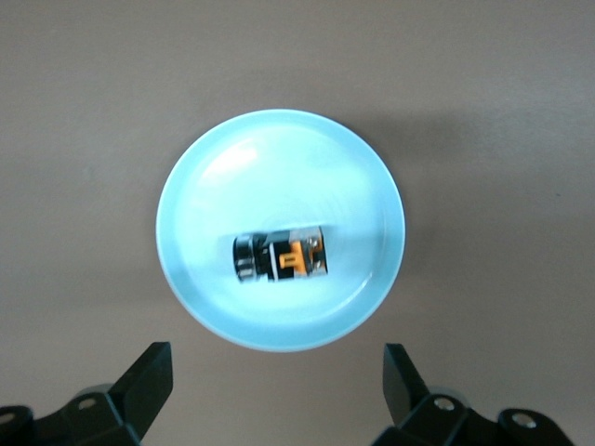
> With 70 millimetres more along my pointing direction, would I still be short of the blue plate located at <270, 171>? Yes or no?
yes
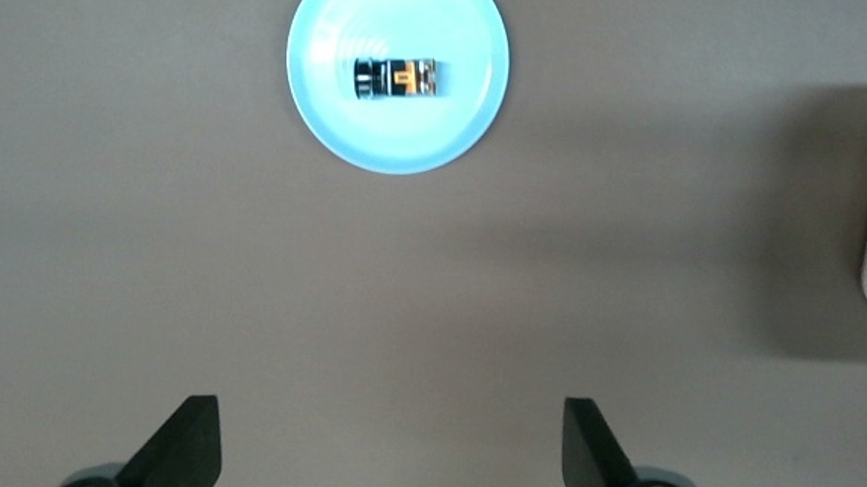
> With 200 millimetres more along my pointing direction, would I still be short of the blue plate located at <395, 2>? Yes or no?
yes
